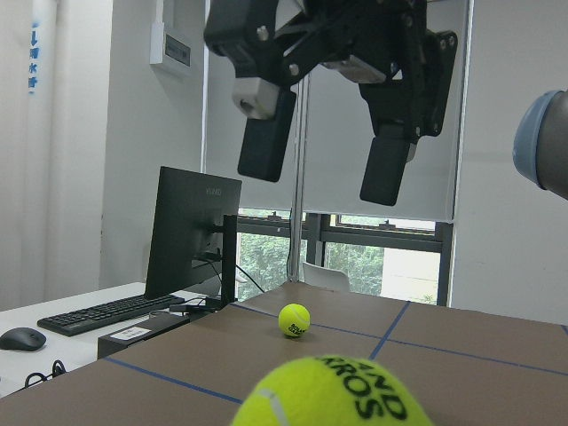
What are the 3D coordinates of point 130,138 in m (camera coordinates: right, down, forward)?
(-0.846, -0.425, 2.278)

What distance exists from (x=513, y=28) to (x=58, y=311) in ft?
7.977

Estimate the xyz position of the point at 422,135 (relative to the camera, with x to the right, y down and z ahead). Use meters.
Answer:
(0.081, -0.046, 0.239)

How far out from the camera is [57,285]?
2.260 meters

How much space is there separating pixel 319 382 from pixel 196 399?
1.732 feet

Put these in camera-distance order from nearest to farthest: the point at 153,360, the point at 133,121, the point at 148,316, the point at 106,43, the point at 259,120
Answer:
the point at 259,120
the point at 153,360
the point at 148,316
the point at 106,43
the point at 133,121

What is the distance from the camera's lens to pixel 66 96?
2196 millimetres

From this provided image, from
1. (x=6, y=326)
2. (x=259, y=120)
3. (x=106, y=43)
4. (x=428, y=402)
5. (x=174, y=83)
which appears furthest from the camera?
(x=174, y=83)

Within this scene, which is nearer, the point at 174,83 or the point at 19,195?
the point at 19,195

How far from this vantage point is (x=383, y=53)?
20.3 cm

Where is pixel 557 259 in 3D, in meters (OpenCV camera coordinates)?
(1.365, 0.224, 2.046)

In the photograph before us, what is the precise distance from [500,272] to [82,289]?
2.209m

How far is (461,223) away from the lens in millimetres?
2225

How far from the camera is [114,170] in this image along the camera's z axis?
2.186 meters

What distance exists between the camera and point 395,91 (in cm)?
22.1

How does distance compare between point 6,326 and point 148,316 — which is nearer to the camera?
point 6,326

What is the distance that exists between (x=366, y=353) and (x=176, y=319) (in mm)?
499

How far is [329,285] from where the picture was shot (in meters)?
2.065

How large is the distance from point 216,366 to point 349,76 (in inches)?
23.67

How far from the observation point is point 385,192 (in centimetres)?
23.6

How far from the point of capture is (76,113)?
85.77 inches

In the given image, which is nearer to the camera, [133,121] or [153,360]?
[153,360]
